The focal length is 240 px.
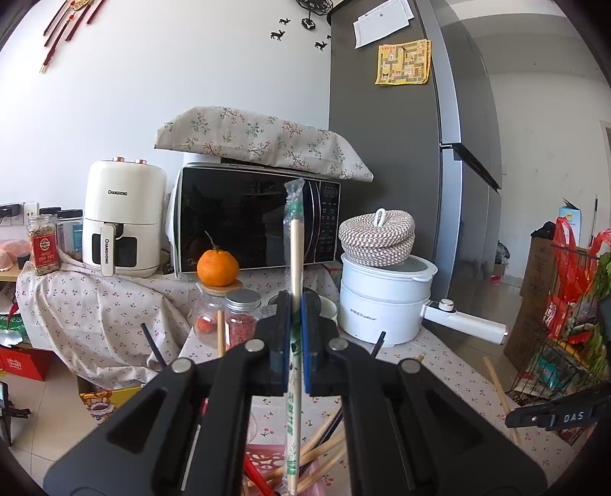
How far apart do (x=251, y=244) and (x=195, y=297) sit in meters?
0.196

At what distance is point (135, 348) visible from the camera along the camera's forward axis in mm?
444

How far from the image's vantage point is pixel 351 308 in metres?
0.485

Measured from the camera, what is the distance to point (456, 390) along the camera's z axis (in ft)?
0.936

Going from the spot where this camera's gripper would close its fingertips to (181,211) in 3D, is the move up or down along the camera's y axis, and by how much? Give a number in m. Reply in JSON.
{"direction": "up", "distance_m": 0.096}

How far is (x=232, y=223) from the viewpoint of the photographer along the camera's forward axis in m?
0.540

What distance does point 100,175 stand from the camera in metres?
0.401

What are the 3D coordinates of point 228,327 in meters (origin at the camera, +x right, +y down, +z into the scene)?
(-0.105, 0.139, 0.344)

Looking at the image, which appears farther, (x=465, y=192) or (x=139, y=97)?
(x=139, y=97)

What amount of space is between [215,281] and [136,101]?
73.1cm

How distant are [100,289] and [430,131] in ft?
3.218

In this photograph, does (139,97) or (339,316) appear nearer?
(339,316)

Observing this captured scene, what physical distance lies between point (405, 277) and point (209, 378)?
16.68 inches

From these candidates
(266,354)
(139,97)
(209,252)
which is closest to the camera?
(266,354)

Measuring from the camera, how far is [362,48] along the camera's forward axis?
73.8 centimetres

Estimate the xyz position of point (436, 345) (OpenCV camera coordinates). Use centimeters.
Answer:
(33.4, 25.0, 44.2)

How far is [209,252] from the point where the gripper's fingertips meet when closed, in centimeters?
33.7

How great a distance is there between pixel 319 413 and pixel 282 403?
0.195 ft

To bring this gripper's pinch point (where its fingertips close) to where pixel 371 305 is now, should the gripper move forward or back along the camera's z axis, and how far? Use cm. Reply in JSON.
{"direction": "forward", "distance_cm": 31.7}

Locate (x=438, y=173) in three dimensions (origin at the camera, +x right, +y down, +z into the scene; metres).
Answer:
(0.412, -0.191, 0.566)

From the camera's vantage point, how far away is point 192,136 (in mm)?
415

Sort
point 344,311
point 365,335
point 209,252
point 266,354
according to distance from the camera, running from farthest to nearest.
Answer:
point 344,311
point 365,335
point 209,252
point 266,354

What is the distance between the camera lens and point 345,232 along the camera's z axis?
1.532 feet

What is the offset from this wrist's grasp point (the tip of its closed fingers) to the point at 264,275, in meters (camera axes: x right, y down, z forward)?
(-0.084, 0.062, 0.506)

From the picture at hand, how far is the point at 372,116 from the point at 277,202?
519mm

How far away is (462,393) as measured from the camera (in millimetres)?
272

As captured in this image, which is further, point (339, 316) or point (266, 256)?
point (266, 256)
